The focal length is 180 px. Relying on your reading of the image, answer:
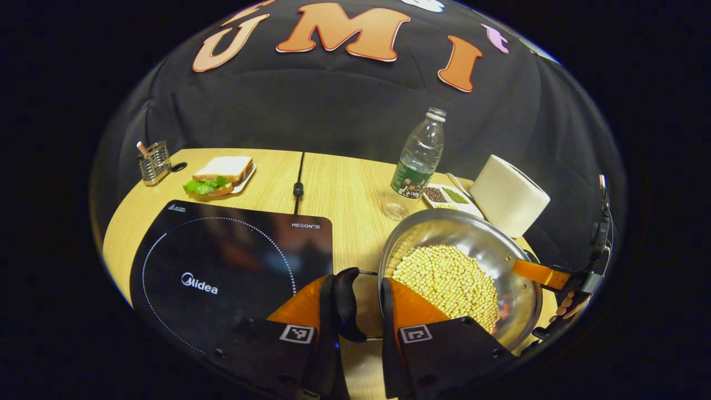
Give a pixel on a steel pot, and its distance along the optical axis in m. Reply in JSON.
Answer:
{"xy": [472, 233], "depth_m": 0.235}

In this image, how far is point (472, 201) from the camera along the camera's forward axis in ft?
1.455

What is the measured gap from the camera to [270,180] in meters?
0.351

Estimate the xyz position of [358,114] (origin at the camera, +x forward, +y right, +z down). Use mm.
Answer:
(509, 10, -320)

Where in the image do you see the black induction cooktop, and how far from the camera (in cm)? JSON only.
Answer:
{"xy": [222, 261], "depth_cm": 13.0}

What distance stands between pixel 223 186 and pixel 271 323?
29.6cm

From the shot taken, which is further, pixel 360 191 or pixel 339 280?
pixel 360 191

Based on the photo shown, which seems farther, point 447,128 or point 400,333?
point 447,128

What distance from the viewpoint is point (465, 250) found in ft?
0.791

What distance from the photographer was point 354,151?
0.604m

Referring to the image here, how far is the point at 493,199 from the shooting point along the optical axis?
0.356m

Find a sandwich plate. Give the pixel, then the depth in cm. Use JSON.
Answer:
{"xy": [219, 174], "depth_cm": 25.8}

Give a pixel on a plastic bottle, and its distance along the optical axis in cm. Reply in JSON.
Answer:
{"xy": [417, 161], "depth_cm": 24.9}

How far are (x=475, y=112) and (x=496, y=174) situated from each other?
1.218 feet

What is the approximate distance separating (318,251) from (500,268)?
28.5cm

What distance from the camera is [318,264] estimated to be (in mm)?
163

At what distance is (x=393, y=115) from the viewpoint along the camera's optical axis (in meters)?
0.519

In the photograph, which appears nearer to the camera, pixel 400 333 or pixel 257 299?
pixel 400 333

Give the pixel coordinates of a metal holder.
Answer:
(153, 164)

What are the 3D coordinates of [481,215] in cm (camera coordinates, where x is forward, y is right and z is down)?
(36.3, 31.7, 3.7)

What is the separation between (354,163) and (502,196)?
41.6 centimetres

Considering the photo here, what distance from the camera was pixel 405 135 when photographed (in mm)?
574
